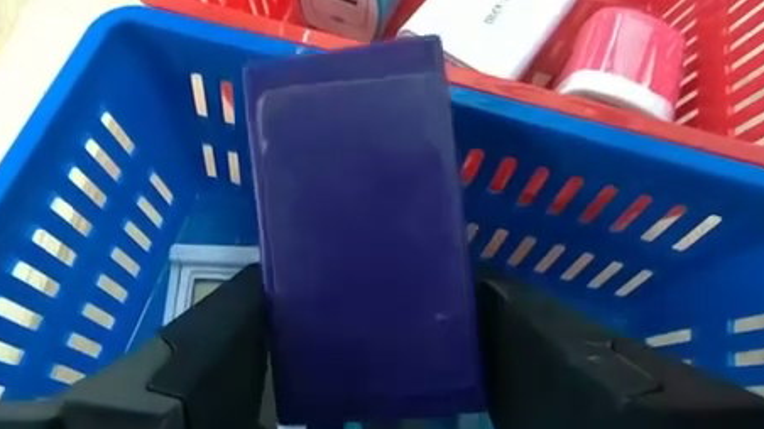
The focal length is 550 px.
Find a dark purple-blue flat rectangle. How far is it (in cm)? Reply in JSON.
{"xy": [364, 200], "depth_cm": 8.8}
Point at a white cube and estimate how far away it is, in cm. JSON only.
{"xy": [502, 16], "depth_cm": 15.6}
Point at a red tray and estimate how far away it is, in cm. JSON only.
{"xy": [722, 31], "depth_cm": 15.1}
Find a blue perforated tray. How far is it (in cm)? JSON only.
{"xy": [29, 250], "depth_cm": 10.1}
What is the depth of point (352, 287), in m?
0.088
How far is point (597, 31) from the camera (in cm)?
15.3
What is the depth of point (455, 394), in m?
0.087
